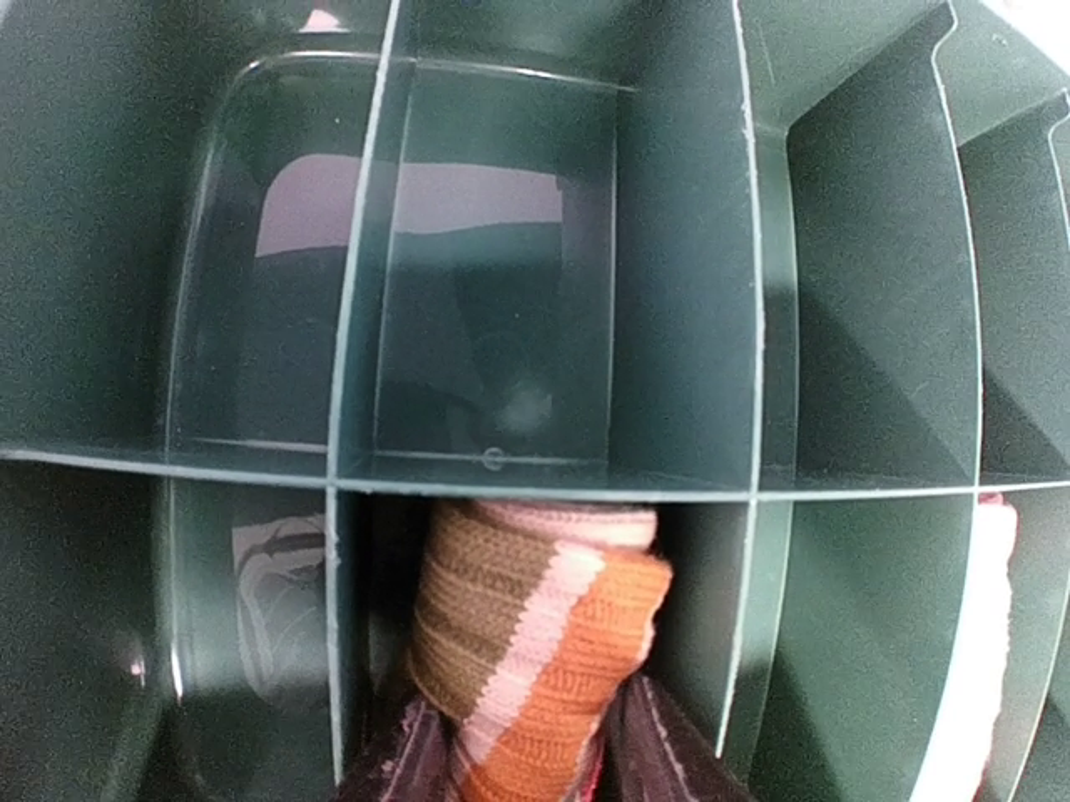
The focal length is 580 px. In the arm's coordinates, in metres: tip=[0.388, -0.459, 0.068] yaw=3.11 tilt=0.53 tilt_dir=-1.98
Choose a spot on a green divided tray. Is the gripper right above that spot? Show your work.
Green divided tray: at (719, 263)
Spot straight below the gripper: (533, 702)
Offset right in the image ≈ 0.032 m
Offset up in the image ≈ 0.075 m
Image right, in the arm's axes = (cos(yaw), sin(yaw)) = (cos(3.11), sin(3.11)) = (-1.000, 0.032)
Image up, in the arm's axes = (-sin(yaw), cos(yaw)) = (-0.032, -1.000)
Move = offset right * image right + offset up * image up = 0.032 * (-1.000, 0.032) + 0.075 * (-0.032, -1.000) = (-0.034, -0.074) m
Goal = tip + move = (0.388, -0.459) + (-0.034, -0.074) = (0.354, -0.533) m
Length of the move = sqrt((-0.034)^2 + (-0.074)^2) = 0.081 m
Lined up (within 0.02 m)? 0.081 >= 0.02, so no
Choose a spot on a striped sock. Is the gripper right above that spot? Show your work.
Striped sock: at (540, 597)
Spot straight below the gripper: (533, 702)
Offset right in the image ≈ -0.003 m
Offset up in the image ≈ 0.025 m
Image right, in the arm's axes = (cos(yaw), sin(yaw)) = (cos(3.11), sin(3.11)) = (-1.000, 0.032)
Image up, in the arm's axes = (-sin(yaw), cos(yaw)) = (-0.032, -1.000)
Move = offset right * image right + offset up * image up = -0.003 * (-1.000, 0.032) + 0.025 * (-0.032, -1.000) = (0.002, -0.025) m
Goal = tip + move = (0.388, -0.459) + (0.002, -0.025) = (0.390, -0.484) m
Length of the move = sqrt(0.002^2 + (-0.025)^2) = 0.025 m
Lined up (within 0.02 m)? 0.025 >= 0.02, so no
